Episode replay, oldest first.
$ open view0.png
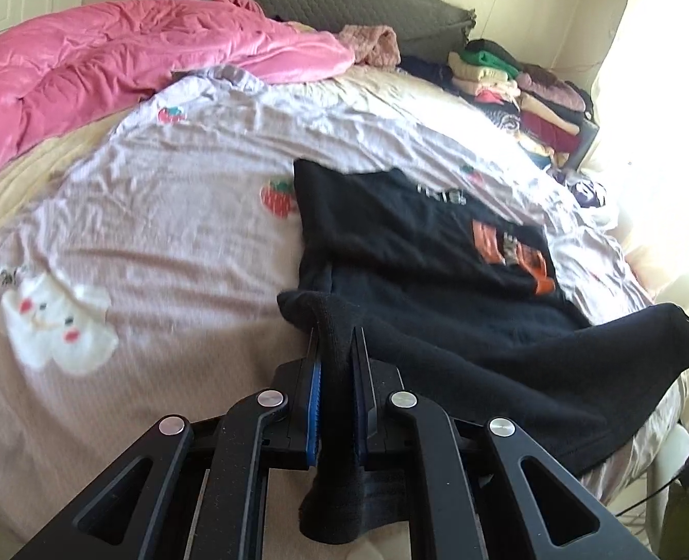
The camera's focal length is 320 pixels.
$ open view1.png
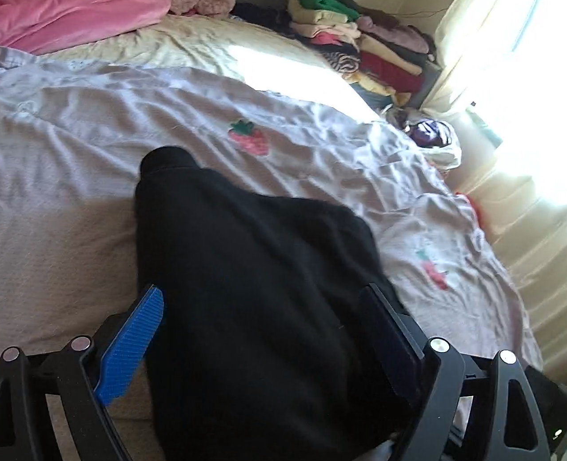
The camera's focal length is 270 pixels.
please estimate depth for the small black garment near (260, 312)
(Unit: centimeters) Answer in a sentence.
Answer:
The distance from the camera to the small black garment near (260, 312) is 14.2 cm.
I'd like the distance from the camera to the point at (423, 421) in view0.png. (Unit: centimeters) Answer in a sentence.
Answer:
The depth at the point at (423, 421) in view0.png is 7.0 cm.
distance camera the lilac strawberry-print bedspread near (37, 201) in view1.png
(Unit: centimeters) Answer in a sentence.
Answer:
The z-distance from the camera to the lilac strawberry-print bedspread near (37, 201) in view1.png is 16.8 cm.
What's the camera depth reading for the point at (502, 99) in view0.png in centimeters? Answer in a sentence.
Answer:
The point at (502, 99) in view0.png has a depth from the camera of 146.4 cm.
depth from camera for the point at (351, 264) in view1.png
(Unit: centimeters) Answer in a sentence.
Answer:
The point at (351, 264) in view1.png has a depth from the camera of 20.1 cm.
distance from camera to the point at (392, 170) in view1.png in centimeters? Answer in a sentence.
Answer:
The point at (392, 170) in view1.png is at a depth of 45.7 cm.
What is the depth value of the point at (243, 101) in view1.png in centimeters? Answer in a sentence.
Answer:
Relative to the camera, the point at (243, 101) in view1.png sits at a depth of 41.6 cm.
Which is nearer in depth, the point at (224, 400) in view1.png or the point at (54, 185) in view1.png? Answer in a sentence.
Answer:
Of the point at (224, 400) in view1.png and the point at (54, 185) in view1.png, the one in front from the camera's view is the point at (224, 400) in view1.png.
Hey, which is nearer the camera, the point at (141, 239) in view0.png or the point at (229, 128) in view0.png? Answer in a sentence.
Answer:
Between the point at (141, 239) in view0.png and the point at (229, 128) in view0.png, the lens is nearest to the point at (141, 239) in view0.png.
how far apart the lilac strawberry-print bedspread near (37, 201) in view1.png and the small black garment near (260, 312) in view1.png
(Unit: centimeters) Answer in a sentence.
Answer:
The real-world distance between the lilac strawberry-print bedspread near (37, 201) in view1.png and the small black garment near (260, 312) in view1.png is approximately 21.5 cm.
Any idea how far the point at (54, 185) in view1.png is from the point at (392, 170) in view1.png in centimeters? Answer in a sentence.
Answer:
The distance separating the point at (54, 185) in view1.png and the point at (392, 170) in view1.png is roughly 49.4 cm.
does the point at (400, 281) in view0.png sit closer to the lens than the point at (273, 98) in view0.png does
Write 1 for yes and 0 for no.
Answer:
1
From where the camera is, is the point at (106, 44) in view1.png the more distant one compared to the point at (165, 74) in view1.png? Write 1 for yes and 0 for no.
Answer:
1
